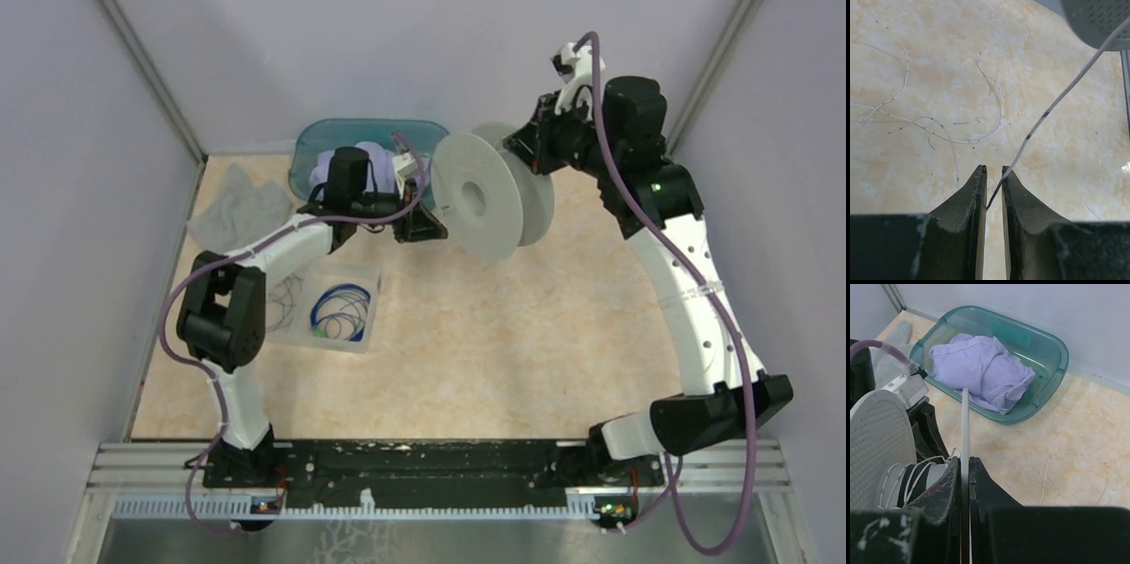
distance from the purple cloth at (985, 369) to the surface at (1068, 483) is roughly 30.1 cm
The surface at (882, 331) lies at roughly 88.2 cm from the camera.
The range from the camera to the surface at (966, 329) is 71.3 cm.
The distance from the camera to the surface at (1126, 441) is 53.5 cm.
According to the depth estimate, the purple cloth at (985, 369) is 57.0 cm from the camera.
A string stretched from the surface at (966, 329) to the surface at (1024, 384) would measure 27.9 cm.
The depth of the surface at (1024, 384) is 55.5 cm.
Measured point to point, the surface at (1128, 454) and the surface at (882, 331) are 85.2 cm apart.
